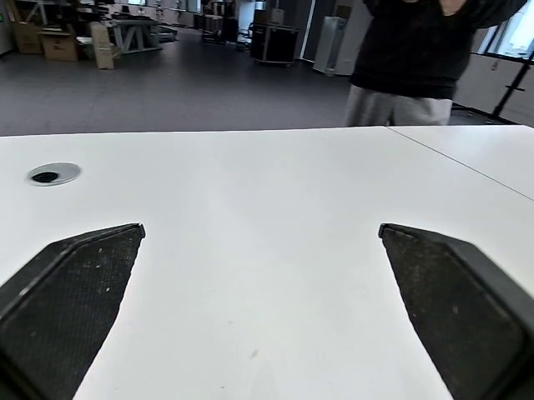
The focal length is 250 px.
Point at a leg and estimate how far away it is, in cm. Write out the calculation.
Position in the image: (412, 112)
Edge pixels: (394, 110), (449, 114)
Apparent size = √((449 - 394)² + (114 - 110)²) = 55 px
True size ≈ 18.6 cm
Distance = focal length · true size / apparent size = 250 · 18.6 / 55 = 84.5 cm
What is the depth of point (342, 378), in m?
0.165
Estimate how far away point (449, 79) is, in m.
0.851
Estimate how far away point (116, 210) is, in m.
0.280
